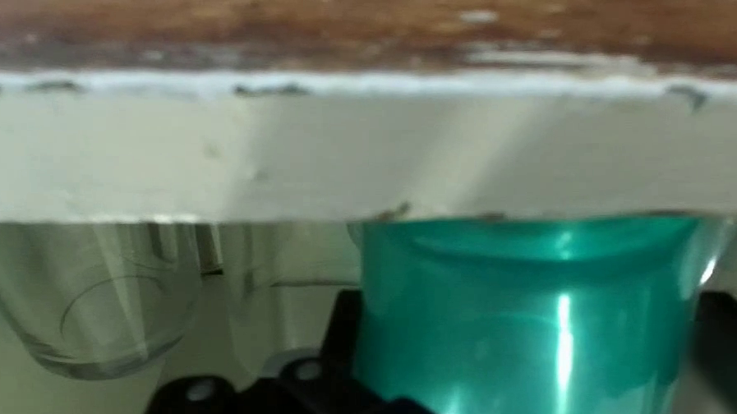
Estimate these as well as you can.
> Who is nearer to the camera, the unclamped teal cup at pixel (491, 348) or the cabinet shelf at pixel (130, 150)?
the cabinet shelf
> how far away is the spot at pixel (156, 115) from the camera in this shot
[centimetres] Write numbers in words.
eight centimetres
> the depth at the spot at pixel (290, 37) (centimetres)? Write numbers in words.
nine centimetres
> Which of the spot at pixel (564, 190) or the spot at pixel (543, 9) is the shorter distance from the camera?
the spot at pixel (564, 190)
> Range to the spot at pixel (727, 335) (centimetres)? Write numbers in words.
thirteen centimetres
